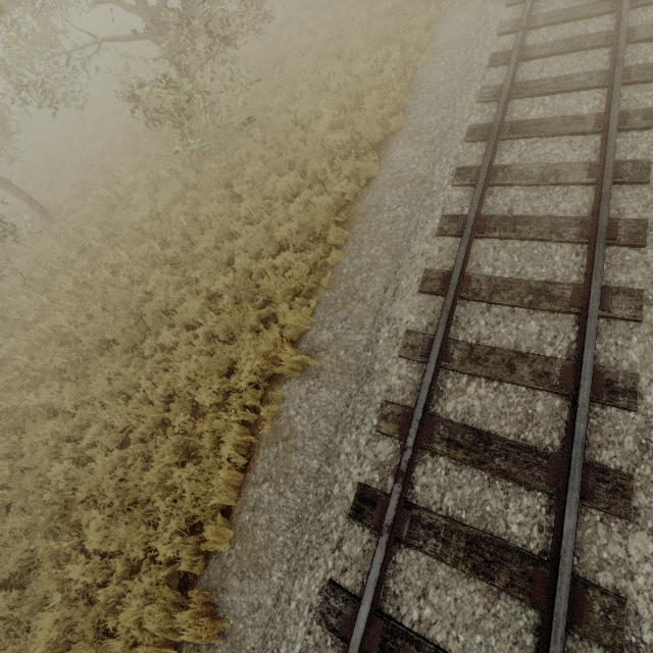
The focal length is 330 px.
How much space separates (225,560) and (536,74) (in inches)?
367

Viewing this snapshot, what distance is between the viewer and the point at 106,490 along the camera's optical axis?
5324mm

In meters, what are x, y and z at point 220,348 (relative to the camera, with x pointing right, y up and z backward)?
(-1.97, -0.41, -6.09)

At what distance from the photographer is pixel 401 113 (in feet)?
22.5

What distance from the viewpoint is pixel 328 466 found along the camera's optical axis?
428 centimetres

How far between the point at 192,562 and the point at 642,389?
237 inches

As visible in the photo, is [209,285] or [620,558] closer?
[620,558]

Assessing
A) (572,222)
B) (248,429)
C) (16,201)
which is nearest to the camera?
(572,222)

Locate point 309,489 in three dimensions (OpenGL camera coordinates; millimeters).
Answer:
(-221, -2134, -4281)

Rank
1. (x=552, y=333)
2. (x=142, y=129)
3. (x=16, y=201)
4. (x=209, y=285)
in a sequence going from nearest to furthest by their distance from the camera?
(x=552, y=333) < (x=209, y=285) < (x=142, y=129) < (x=16, y=201)

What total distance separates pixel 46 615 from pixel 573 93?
449 inches

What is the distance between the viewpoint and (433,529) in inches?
136

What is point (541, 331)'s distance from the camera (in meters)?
4.00

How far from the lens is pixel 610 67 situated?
5289mm

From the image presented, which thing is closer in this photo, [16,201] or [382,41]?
[382,41]

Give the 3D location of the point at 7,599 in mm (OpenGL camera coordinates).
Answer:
(-5199, -4451, -5324)

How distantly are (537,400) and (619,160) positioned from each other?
3678 mm

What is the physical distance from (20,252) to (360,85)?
12185mm

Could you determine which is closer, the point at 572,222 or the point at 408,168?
the point at 572,222

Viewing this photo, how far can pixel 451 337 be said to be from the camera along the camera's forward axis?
4.35m

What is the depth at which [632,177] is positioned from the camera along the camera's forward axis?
4.38 meters

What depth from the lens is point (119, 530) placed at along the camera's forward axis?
4.87 metres

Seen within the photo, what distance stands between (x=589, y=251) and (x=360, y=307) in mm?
3057
